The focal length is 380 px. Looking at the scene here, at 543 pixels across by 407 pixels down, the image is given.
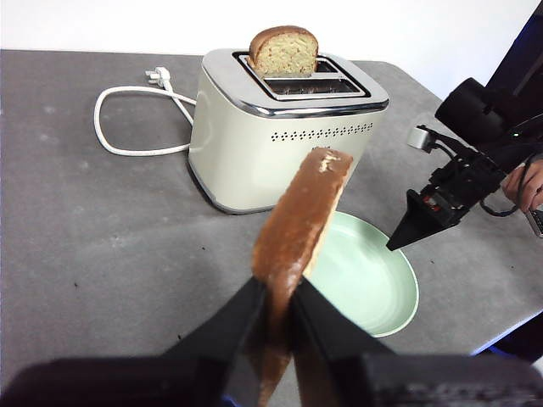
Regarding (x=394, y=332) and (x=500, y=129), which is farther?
(x=394, y=332)

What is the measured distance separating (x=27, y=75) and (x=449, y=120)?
66.3 cm

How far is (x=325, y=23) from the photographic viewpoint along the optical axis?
998 millimetres

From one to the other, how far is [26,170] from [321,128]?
1.260 ft

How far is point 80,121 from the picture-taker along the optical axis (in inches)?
23.70

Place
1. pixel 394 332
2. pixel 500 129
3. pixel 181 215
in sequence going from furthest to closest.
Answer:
pixel 181 215
pixel 394 332
pixel 500 129

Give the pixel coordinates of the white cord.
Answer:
[129, 153]

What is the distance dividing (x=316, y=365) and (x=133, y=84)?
0.737m

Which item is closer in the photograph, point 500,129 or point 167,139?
point 500,129

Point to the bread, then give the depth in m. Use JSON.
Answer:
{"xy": [299, 216], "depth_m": 0.120}

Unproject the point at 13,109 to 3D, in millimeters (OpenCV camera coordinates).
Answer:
(-397, -142, 579)

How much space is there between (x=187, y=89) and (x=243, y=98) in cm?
38.1

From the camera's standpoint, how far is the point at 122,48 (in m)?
0.795

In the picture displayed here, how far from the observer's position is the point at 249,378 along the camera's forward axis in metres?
0.098

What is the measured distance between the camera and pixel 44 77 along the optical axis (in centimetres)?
65.9

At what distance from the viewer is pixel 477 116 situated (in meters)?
0.432

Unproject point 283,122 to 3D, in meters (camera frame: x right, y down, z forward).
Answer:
(0.007, -0.092, 0.433)

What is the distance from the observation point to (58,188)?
19.49 inches

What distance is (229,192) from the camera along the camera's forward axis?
0.506 metres
